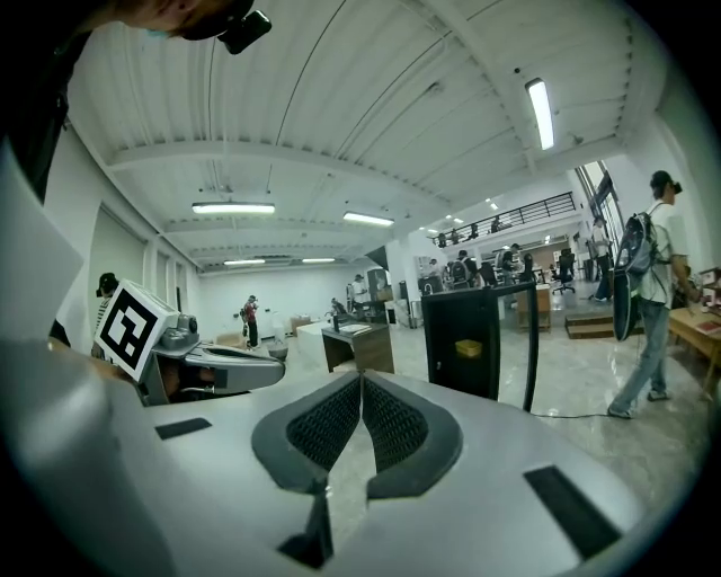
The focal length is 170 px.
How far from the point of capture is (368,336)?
5.314ft

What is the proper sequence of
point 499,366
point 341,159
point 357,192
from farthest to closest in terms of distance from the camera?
point 357,192, point 341,159, point 499,366

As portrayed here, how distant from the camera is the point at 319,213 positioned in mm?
3323

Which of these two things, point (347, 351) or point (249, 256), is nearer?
point (347, 351)

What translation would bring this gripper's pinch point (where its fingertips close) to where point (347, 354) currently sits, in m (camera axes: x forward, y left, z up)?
(2.110, 0.185, -0.858)

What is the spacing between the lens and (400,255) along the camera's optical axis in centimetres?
510.9

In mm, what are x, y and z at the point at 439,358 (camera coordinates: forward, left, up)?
(967, -490, -449)

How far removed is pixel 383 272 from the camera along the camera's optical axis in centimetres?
558.9

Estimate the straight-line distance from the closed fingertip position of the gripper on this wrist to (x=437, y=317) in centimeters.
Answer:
99.0

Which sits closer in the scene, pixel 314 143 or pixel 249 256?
pixel 314 143

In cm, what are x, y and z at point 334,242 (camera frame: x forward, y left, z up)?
(518.3, 86.4, 139.4)

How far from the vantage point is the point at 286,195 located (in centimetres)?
248.4

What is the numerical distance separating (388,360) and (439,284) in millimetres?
3222

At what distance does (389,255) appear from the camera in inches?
211.93

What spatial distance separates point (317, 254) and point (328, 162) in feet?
12.680

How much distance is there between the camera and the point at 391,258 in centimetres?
534.2

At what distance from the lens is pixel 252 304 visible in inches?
176.65

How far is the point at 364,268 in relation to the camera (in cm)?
640.6

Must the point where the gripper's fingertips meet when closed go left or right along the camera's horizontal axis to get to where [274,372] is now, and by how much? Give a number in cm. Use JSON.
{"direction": "left", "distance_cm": 8.3}

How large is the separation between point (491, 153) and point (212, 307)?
7.930 meters

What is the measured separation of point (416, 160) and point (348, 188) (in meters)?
1.168

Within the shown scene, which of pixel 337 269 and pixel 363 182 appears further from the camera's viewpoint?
pixel 337 269

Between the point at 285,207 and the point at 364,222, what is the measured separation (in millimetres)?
2021

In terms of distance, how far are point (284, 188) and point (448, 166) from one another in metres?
2.627

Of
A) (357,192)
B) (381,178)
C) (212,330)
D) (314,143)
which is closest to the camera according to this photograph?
(314,143)

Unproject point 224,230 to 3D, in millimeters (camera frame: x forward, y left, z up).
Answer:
(3000, 2963, 1234)

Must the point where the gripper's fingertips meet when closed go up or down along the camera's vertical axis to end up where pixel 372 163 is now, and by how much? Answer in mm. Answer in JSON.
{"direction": "up", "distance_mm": 1796}
